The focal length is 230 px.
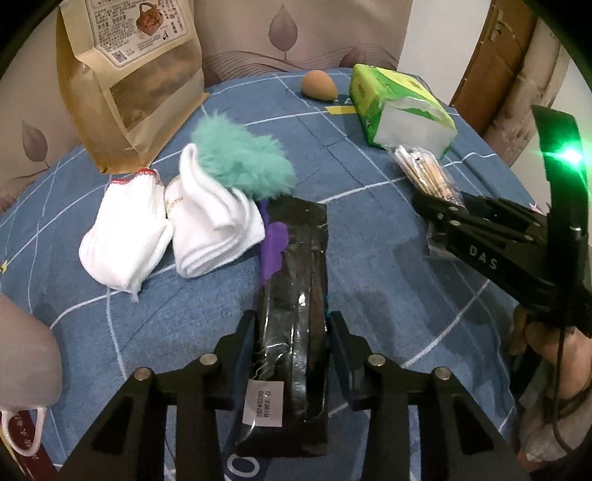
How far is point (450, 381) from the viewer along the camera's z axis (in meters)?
0.057

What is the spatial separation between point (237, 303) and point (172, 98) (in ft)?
0.723

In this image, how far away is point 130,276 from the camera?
0.360 feet

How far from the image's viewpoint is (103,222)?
0.393 ft

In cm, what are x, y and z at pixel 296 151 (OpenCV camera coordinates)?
(0.4, -9.3, 18.9)

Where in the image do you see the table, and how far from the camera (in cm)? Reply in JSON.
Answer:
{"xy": [370, 266], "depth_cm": 14.2}

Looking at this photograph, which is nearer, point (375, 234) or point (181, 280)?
point (181, 280)

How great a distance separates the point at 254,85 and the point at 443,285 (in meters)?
0.332

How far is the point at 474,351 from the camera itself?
0.371ft

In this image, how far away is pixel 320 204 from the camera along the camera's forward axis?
0.150m

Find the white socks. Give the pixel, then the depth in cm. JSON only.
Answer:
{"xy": [207, 229], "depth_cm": 11.7}

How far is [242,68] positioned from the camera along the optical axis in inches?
10.39

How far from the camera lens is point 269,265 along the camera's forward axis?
121 millimetres

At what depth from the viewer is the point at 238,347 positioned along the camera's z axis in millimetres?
85

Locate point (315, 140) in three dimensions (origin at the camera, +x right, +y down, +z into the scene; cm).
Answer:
(2.3, -11.1, 20.0)

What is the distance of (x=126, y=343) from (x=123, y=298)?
0.099ft

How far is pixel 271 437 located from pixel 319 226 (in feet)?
0.390

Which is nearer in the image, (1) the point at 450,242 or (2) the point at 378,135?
(1) the point at 450,242

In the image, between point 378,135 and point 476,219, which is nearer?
point 476,219
